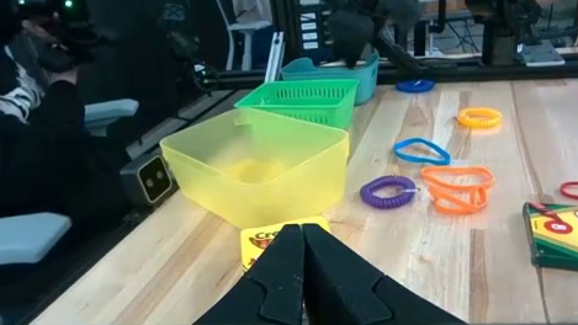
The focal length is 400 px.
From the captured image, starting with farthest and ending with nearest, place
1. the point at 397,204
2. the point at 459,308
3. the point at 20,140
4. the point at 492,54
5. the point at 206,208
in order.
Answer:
the point at 492,54 > the point at 20,140 > the point at 206,208 > the point at 397,204 > the point at 459,308

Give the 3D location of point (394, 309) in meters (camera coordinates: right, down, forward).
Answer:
(0.017, 0.023, 0.062)

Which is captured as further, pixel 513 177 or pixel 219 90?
pixel 219 90

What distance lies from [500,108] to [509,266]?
329 mm

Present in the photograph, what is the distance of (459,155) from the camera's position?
46.1 cm

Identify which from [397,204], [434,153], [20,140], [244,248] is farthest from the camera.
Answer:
[20,140]

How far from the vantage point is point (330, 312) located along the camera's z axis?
0.076 m

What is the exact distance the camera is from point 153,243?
0.384 metres

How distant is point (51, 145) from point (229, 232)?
33.7 cm

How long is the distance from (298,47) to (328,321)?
0.717 metres

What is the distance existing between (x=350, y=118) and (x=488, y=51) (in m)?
0.284

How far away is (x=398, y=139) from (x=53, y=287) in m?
0.417

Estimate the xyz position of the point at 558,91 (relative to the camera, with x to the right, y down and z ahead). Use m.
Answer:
(0.383, -0.100, 0.586)

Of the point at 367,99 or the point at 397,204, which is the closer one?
the point at 397,204

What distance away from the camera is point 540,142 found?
1.516 feet

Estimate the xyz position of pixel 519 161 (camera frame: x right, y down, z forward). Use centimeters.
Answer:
(24.2, 0.0, 43.0)

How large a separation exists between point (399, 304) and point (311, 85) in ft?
1.852

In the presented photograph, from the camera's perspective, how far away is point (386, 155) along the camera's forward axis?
0.486 meters

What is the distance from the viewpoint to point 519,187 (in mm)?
388

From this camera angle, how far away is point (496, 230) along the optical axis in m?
0.336

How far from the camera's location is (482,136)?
49.8 centimetres

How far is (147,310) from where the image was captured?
302 mm

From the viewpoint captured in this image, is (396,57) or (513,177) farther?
(396,57)
